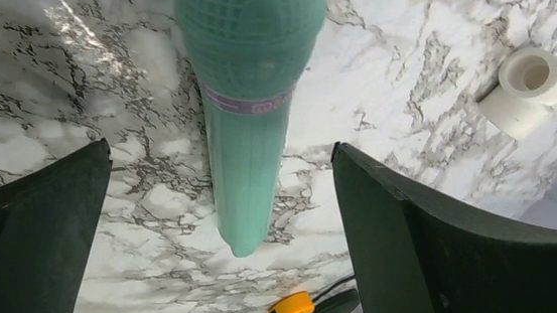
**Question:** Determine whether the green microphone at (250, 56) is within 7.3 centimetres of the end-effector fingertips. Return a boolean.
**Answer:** True

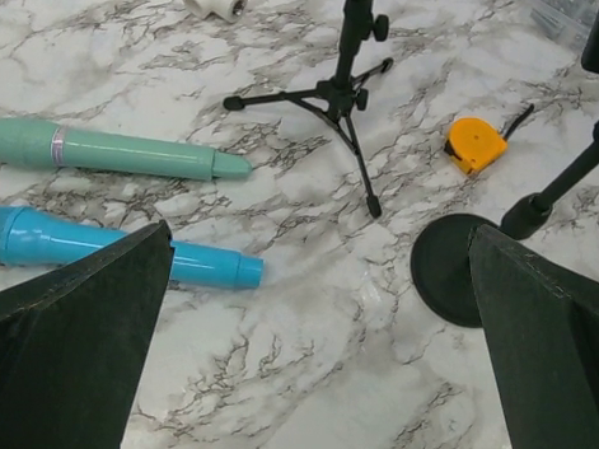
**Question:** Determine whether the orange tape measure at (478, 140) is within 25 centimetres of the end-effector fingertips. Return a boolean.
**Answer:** False

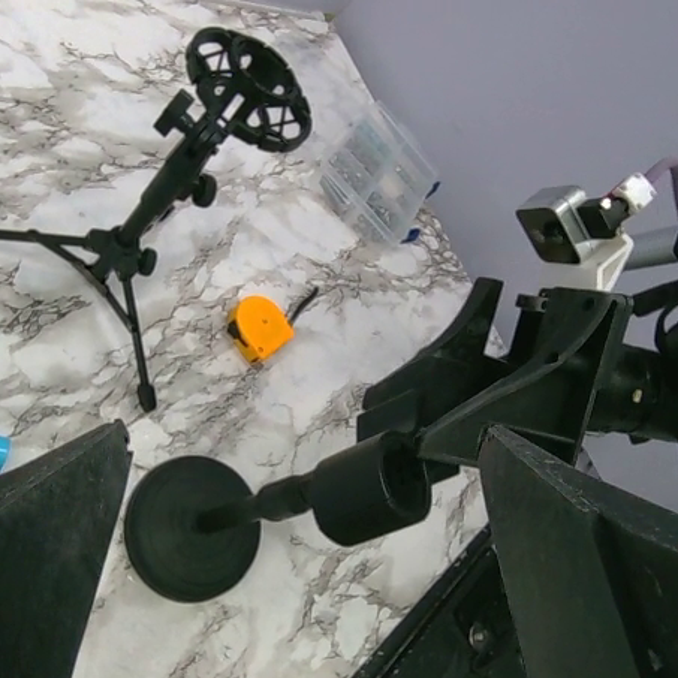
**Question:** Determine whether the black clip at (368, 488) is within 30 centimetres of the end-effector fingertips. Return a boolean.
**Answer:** True

